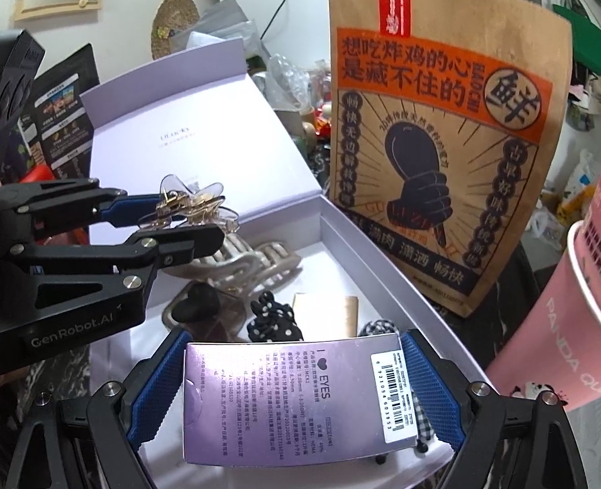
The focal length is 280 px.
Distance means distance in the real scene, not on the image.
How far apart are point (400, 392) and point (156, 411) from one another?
90 millimetres

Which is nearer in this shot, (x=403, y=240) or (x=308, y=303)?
(x=308, y=303)

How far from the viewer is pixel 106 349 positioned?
16.4cm

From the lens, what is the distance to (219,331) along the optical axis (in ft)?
0.542

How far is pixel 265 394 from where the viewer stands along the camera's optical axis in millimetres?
90

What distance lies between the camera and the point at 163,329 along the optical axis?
21.7cm

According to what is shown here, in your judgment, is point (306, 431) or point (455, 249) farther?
point (455, 249)

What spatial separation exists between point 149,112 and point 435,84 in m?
0.315

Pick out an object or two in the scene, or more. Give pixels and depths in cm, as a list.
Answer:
- open lilac box (373, 251): 19.3 cm
- flat purple box (297, 398): 9.0 cm

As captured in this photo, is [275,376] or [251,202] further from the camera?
[251,202]

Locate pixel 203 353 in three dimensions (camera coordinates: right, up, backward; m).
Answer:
(-0.038, -0.043, -0.098)

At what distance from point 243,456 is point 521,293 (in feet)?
0.895

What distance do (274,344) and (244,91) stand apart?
305mm

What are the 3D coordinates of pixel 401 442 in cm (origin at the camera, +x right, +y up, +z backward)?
(3.9, -7.4, -7.9)

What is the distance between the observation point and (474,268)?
170mm

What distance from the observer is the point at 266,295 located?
16.4cm

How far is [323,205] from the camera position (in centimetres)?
24.6

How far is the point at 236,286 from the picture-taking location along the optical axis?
21.3cm
